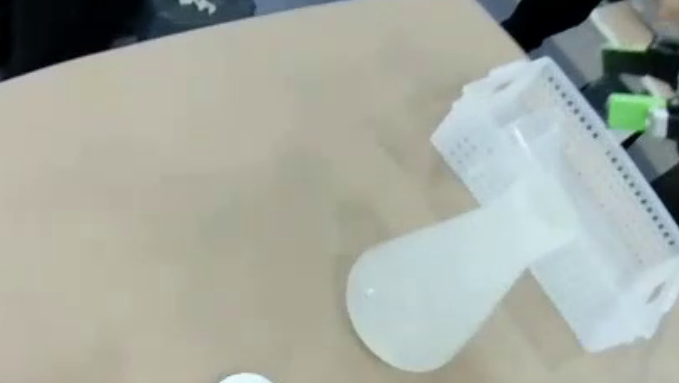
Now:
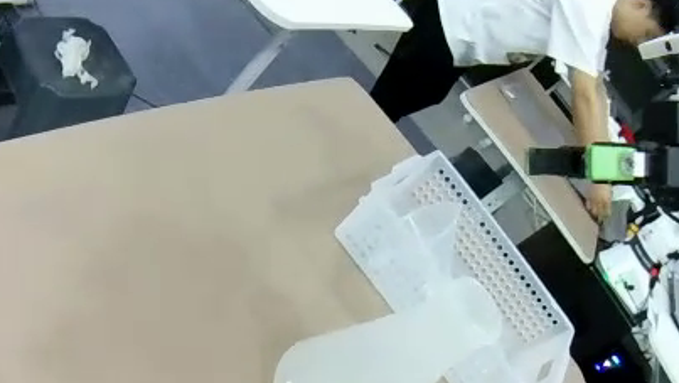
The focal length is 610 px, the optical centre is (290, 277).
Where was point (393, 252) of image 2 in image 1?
[489, 159]
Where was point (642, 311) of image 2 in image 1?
out of view
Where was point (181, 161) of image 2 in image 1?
[265, 69]
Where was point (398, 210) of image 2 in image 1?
[501, 117]
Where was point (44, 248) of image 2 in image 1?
[116, 154]
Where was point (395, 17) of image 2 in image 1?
out of view
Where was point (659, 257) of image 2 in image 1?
out of view
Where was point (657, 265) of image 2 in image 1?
out of view
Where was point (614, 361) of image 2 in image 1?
out of view
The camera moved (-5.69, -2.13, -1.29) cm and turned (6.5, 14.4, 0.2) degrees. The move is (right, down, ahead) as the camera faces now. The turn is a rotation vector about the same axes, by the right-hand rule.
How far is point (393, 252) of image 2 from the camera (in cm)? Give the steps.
Match in image 1: (489, 159)
Lens distortion: too large to triangulate
Estimated depth ≈ 58.8 cm
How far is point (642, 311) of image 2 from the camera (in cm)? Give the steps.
Match in image 1: out of view, so can't triangulate
Estimated depth ≈ 165.1 cm
